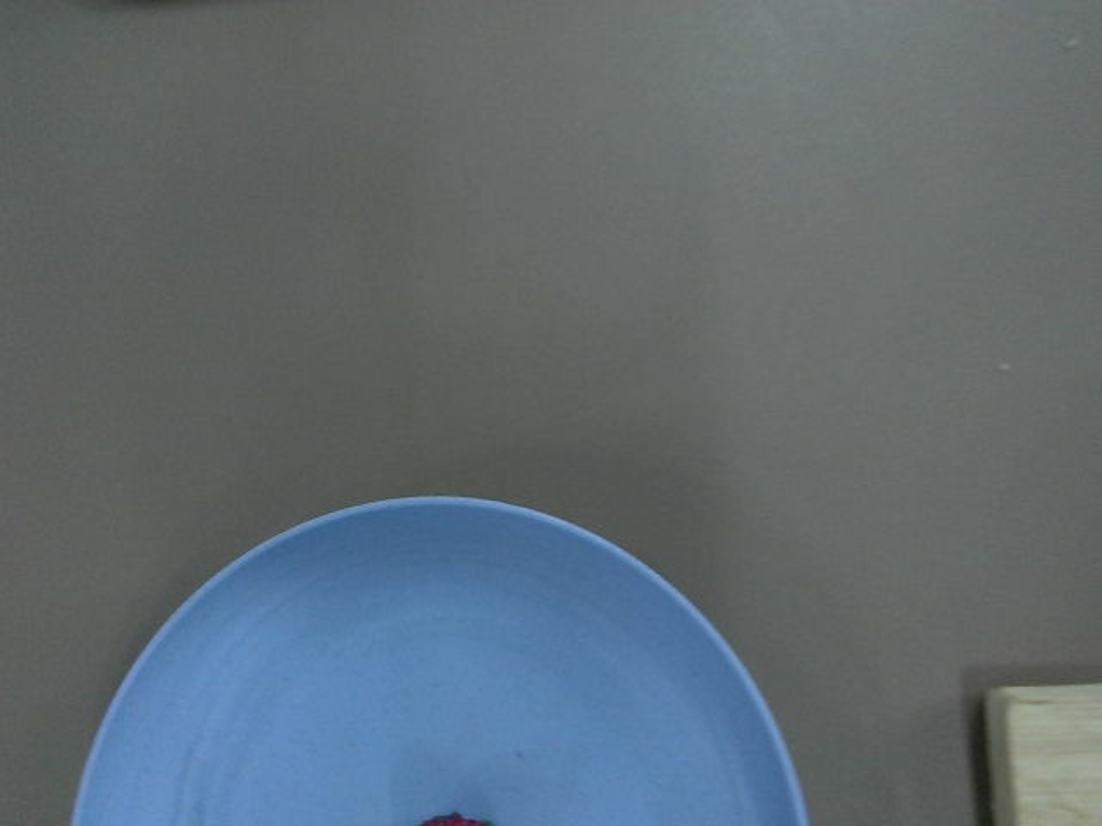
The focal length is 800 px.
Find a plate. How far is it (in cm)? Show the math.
Location: (407, 661)
Edge pixels: (136, 661), (737, 661)
Size in pixels = 737 - 136 = 601 px
Physical size ≈ 18.3 cm
Distance from the camera = focal length × physical size / size in pixels = 800 × 18.3 / 601 = 24.4 cm
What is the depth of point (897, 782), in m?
0.252
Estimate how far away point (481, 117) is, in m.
0.296
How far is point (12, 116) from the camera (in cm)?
31.2
